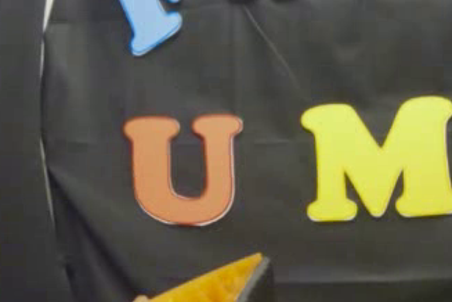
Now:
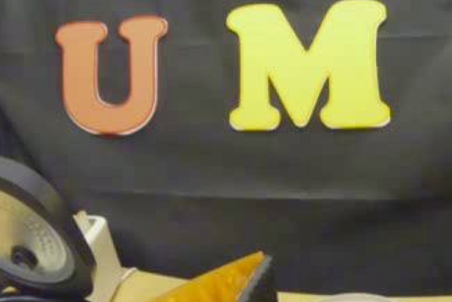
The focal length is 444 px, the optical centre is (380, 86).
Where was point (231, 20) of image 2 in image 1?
[306, 119]
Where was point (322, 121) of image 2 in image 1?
[398, 210]
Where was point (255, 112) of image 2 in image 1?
[332, 205]
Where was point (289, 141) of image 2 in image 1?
[364, 229]
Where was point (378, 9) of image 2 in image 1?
[445, 105]
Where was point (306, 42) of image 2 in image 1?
[379, 139]
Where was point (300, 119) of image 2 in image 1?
[376, 210]
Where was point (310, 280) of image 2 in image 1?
out of view
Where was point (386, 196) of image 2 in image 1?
out of view
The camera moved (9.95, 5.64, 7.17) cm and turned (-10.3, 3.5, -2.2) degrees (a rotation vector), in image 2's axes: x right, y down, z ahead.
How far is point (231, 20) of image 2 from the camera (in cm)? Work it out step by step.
Match in image 1: (306, 119)
Lens distortion: too large to triangulate
Estimated depth ≈ 95.4 cm
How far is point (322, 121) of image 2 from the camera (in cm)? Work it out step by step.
Match in image 1: (398, 210)
Lens distortion: too large to triangulate
Estimated depth ≈ 96.4 cm
